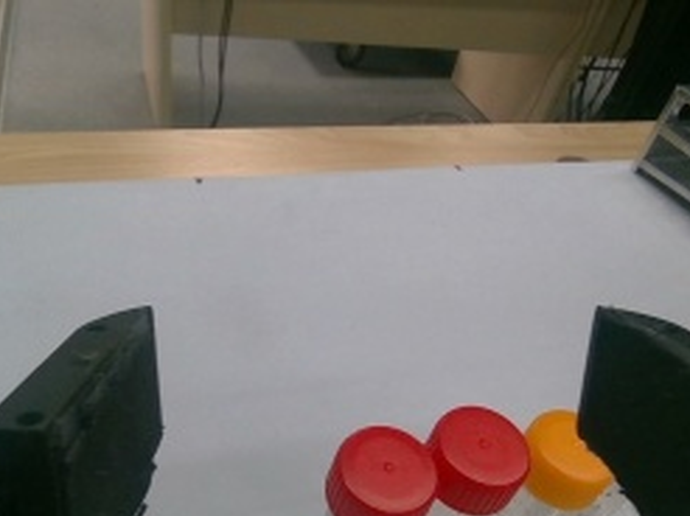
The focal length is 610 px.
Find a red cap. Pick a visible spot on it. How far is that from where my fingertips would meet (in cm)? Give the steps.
Where the fingertips would meet: pixel (362, 347), depth ≈ 11.2 cm
Red cap: pixel (380, 483), depth ≈ 11.7 cm
Ahead = object depth − fingertip depth = 11.7 − 11.2 = 0.5 cm
Right of the fingertips ≈ 0.4 cm
Down from the fingertips ≈ 2.6 cm
Distance = √(ahead² + right² + down²) = √(0.5² + 0.4² + 2.6²) = 2.7 cm
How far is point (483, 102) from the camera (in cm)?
218.0
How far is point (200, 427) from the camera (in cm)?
27.0
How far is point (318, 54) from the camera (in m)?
2.34
